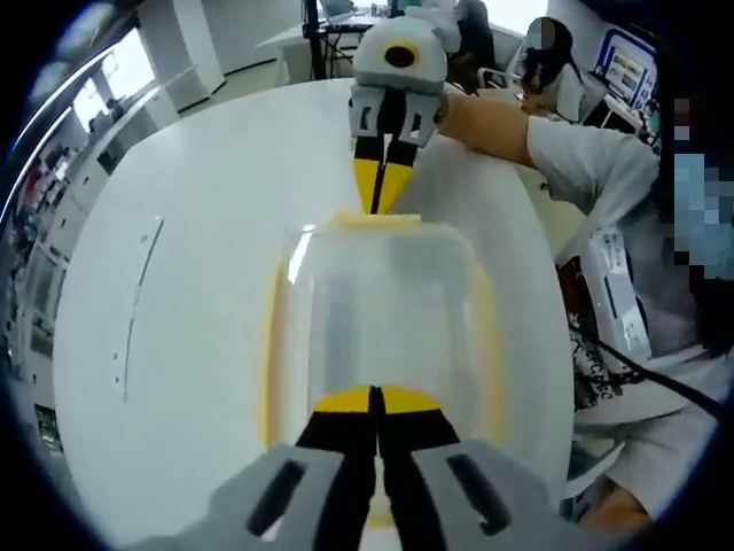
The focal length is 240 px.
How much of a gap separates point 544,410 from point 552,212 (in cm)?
144.2

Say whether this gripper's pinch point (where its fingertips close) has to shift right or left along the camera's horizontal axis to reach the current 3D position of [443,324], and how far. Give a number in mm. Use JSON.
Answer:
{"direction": "right", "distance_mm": 68}

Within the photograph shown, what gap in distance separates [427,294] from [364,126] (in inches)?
6.40

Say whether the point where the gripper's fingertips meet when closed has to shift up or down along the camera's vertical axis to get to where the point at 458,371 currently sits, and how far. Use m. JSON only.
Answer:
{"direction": "down", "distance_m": 0.037}

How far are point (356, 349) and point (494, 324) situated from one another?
137mm

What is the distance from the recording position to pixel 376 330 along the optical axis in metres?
0.21

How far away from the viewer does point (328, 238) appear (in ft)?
0.83

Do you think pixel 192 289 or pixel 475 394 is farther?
pixel 192 289

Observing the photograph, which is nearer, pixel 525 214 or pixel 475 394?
pixel 475 394

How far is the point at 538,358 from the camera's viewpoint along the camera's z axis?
0.20m

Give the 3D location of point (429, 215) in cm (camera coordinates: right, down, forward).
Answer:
(6.5, -6.8, 26.6)

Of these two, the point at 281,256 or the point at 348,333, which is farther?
the point at 281,256

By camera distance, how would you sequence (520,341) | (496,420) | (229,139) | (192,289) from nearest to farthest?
(496,420) < (520,341) < (192,289) < (229,139)

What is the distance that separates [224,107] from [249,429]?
28.22 inches

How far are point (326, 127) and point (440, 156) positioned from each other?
0.20 meters

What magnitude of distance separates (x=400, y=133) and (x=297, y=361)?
0.712ft

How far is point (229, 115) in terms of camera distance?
1.346ft

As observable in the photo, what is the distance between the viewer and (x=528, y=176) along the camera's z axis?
1259mm

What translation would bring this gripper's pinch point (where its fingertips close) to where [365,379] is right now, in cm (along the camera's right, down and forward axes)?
(-0.4, 4.0, 7.2)

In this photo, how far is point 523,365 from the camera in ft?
0.64

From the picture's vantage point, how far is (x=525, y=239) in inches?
10.00

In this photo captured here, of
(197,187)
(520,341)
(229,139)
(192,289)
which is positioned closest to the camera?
(520,341)

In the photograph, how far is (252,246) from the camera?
0.25m

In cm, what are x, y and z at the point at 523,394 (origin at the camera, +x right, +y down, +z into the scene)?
(14.9, 11.8, 18.2)

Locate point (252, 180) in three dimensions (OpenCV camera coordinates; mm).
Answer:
(-171, -135, 298)

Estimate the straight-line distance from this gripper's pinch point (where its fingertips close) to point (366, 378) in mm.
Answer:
82

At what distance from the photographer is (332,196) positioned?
0.28m
